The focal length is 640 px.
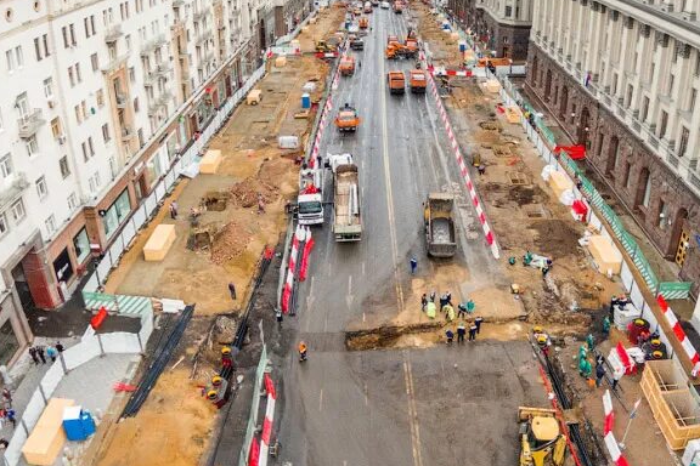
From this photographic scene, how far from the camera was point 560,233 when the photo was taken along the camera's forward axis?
47.5 m

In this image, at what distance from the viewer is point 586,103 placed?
6204 cm

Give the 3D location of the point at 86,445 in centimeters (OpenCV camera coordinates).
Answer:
(-1213, 981, 3156)

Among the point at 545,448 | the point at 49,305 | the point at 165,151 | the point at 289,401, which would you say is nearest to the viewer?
the point at 545,448

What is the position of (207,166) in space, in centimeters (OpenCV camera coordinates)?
(-1319, -630, 6011)

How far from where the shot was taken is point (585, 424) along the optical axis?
3091 centimetres

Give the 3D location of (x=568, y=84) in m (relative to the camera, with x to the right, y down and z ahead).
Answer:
(24.52, -16.70, 68.55)

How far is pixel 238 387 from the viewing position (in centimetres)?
3473

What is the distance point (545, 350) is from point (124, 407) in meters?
22.4

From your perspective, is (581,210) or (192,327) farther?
(581,210)

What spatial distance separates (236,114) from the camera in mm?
77758

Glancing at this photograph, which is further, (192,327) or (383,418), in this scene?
(192,327)

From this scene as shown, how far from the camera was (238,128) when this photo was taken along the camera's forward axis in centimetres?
7292

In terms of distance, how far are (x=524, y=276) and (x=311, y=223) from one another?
1653cm

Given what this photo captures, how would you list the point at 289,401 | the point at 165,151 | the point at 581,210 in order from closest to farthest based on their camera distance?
1. the point at 289,401
2. the point at 581,210
3. the point at 165,151

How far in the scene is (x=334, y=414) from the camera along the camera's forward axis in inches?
1280

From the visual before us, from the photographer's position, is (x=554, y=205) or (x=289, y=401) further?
(x=554, y=205)

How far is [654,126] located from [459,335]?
2446cm

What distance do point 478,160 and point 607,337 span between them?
27.7 meters

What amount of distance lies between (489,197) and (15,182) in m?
35.4

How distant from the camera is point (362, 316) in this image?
1553 inches

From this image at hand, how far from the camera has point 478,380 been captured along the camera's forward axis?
112ft

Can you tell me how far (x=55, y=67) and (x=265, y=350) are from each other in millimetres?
21943
